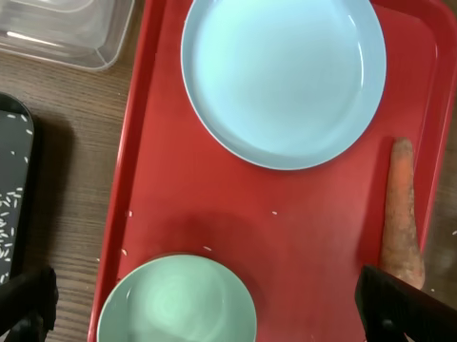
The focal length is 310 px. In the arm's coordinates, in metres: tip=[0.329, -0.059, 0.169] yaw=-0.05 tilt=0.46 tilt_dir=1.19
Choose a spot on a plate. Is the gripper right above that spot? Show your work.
Plate: pixel (283, 58)
Spot straight below the gripper: (174, 205)
Gap right in the picture: about 0.095 m
Gap up in the picture: about 0.134 m
Picture right, in the arm's axes = (cos(yaw), sin(yaw)) = (cos(-0.05), sin(-0.05)) = (0.999, -0.050)
Picture up, in the arm's axes = (-sin(yaw), cos(yaw)) = (0.050, 0.999)
Move = gap right * picture right + gap up * picture up = 0.095 * (0.999, -0.050) + 0.134 * (0.050, 0.999) = (0.102, 0.129) m
Goal = tip + move = (0.329, -0.059) + (0.102, 0.129) = (0.431, 0.070) m
Distance to move = sqrt(0.102^2 + 0.129^2) = 0.164 m
Lined up (within 0.02 m)? 0.164 >= 0.02, so no
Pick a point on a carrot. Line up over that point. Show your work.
Carrot: pixel (402, 262)
Spot straight below the gripper: (174, 205)
Gap right in the picture: about 0.203 m
Gap up in the picture: about -0.049 m
Picture right, in the arm's axes = (cos(yaw), sin(yaw)) = (cos(-0.05), sin(-0.05)) = (0.999, -0.050)
Picture up, in the arm's axes = (-sin(yaw), cos(yaw)) = (0.050, 0.999)
Move = gap right * picture right + gap up * picture up = 0.203 * (0.999, -0.050) + (-0.049) * (0.050, 0.999) = (0.200, -0.059) m
Goal = tip + move = (0.329, -0.059) + (0.200, -0.059) = (0.529, -0.118) m
Distance to move = sqrt(0.200^2 + (-0.059)^2) = 0.209 m
Lined up before moving (within 0.02 m)? 0.209 >= 0.02, so no
